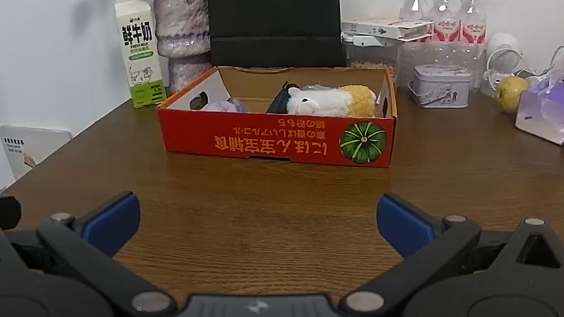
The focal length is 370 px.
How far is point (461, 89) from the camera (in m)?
0.606
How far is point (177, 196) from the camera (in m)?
0.431
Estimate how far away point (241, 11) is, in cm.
68.0
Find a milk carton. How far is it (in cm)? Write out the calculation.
Position in the image: (139, 50)
Edges: (122, 53), (156, 46)
Size in the image = √((156 − 122)² + (53 − 46)²) = 35 px
True size ≈ 7.1 cm
Depth = focal length × true size / size in the image = 370 × 7.1 / 35 = 75.1 cm
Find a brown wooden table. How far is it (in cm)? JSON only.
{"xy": [283, 207], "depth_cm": 39.9}
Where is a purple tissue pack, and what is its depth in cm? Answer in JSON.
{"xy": [550, 111], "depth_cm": 45.0}
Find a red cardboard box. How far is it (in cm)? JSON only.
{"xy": [278, 146], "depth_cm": 48.2}
